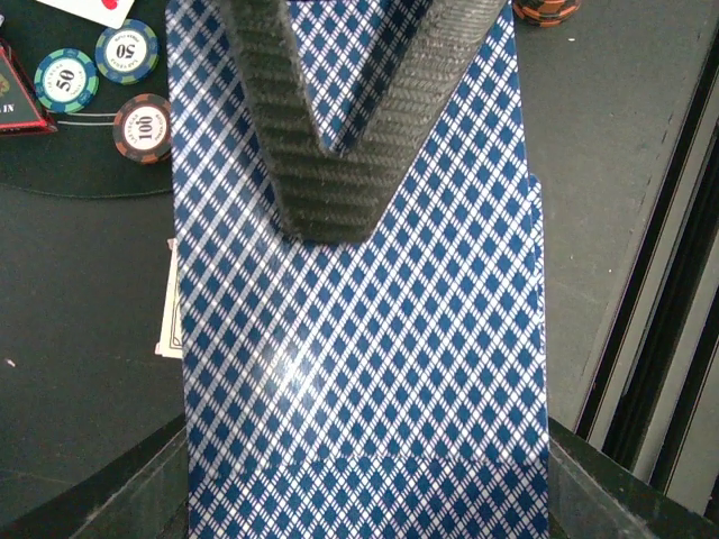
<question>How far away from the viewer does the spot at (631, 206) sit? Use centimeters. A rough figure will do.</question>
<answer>24 cm</answer>
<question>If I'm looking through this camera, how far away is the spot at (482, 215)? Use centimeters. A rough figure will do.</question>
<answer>7 cm</answer>
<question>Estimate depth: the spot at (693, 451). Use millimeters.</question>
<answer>223 mm</answer>
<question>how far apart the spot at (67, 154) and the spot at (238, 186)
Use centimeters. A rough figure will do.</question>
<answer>25 cm</answer>
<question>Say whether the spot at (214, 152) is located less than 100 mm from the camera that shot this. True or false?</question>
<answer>True</answer>
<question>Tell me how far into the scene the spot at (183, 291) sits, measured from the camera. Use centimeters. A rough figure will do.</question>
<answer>7 cm</answer>
